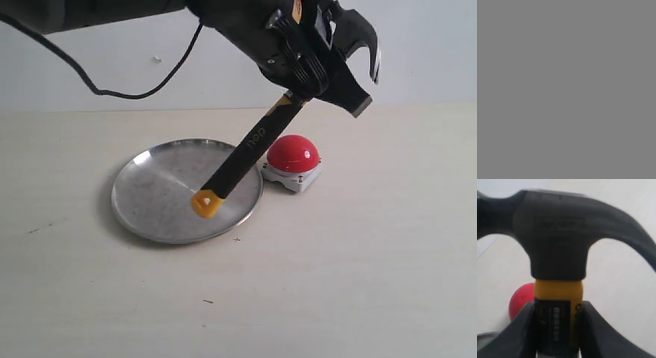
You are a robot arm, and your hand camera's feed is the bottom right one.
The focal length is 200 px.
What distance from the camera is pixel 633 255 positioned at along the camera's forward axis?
422mm

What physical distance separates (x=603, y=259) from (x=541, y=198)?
0.366 metres

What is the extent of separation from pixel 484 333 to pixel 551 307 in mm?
350

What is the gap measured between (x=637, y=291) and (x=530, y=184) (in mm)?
378

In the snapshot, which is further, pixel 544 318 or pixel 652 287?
pixel 652 287

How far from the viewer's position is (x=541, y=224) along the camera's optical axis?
77 millimetres

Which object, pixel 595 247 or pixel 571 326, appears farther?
pixel 595 247

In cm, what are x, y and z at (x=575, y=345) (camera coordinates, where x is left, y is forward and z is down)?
(-0.4, 10.4, 3.9)

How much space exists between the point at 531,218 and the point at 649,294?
1.141ft

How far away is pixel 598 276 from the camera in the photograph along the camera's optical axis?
0.415 m

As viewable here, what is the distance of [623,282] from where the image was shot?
39.8 cm

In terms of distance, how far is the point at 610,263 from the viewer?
424mm

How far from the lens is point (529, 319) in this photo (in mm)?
93

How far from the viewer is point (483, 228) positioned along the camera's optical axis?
81 millimetres

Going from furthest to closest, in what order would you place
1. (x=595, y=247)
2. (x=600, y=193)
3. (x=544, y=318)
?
1. (x=600, y=193)
2. (x=595, y=247)
3. (x=544, y=318)

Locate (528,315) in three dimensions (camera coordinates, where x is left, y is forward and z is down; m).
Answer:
(0.018, 0.096, 0.022)

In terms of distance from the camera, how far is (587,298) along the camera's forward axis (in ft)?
1.301

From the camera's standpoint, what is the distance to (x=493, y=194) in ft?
1.509

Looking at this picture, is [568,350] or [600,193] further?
[600,193]

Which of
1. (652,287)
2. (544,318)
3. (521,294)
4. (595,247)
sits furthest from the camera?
(595,247)

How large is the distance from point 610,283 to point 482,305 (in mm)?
276

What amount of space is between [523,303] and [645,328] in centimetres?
20.7

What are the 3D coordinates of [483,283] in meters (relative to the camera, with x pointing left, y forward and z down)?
(0.194, 0.470, 0.034)
